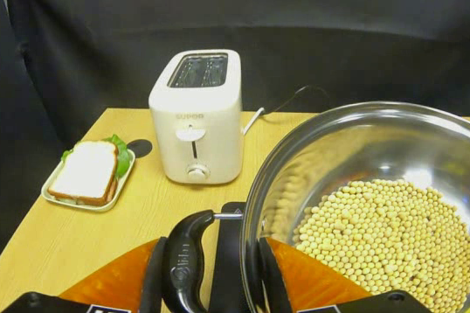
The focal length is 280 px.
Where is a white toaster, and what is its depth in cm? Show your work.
Location: (195, 93)
Opposite edges: (152, 118), (241, 116)
Span in the image = √((241 − 152)² + (118 − 116)²) = 89 px
Real span ≈ 11.4 cm
Distance from the camera = focal length × real span / span in the image = 280 × 11.4 / 89 = 35.9 cm
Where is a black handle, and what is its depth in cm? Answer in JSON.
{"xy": [183, 257], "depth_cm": 11.6}
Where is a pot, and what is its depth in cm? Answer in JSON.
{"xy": [374, 139], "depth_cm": 21.6}
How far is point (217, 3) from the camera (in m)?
0.551
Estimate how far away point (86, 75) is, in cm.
63.1
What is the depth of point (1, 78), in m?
0.502
